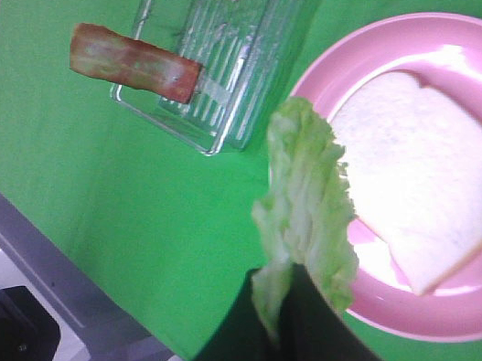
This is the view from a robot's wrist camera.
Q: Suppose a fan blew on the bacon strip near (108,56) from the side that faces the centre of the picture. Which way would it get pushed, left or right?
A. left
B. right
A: A.
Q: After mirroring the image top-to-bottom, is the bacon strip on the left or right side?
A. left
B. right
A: A.
